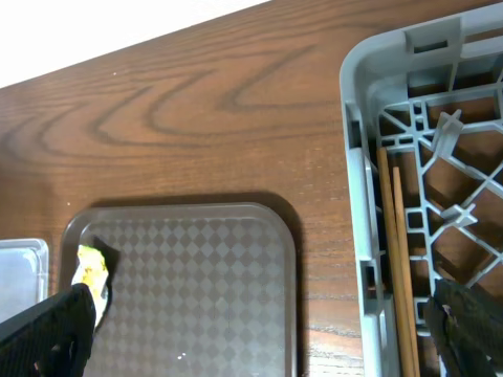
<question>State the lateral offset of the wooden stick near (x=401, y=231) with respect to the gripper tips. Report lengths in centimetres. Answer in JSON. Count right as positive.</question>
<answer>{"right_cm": 11.1}</answer>
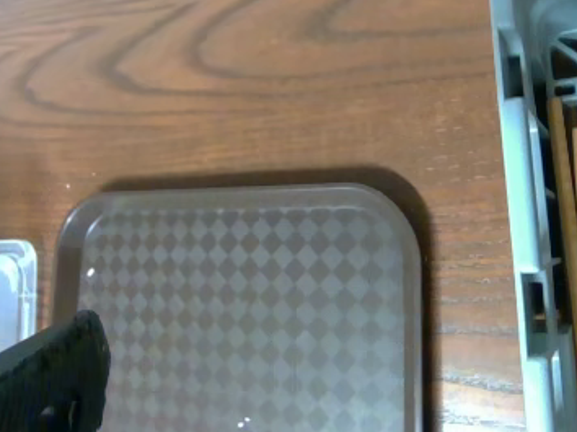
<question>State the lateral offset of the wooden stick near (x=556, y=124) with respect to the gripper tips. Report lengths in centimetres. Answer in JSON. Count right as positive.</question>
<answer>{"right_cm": 10.1}</answer>
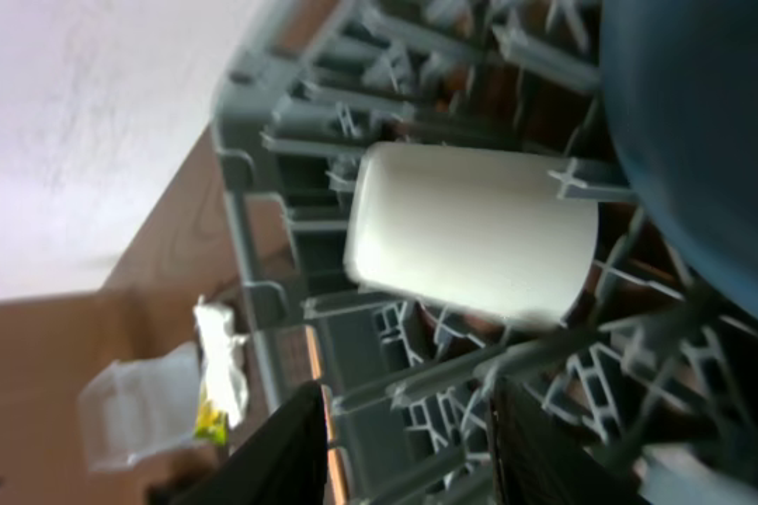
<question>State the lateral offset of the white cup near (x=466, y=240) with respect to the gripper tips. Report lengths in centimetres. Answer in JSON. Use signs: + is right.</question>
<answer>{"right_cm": 2.4}</answer>
